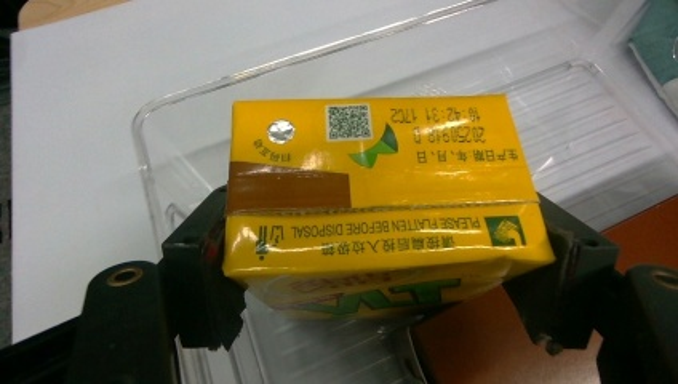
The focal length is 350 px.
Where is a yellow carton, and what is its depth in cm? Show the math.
Location: (384, 223)
Edge pixels: (228, 210), (538, 203)
Span in pixels = sqrt((538 - 228)^2 + (210 - 203)^2) = 310 px
Actual span: about 6.4 cm
Depth = focal length * actual span / span in pixels = 350 * 6.4 / 310 = 7.2 cm
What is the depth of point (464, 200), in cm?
7.2
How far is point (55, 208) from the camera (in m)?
0.199
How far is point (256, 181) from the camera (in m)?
0.073
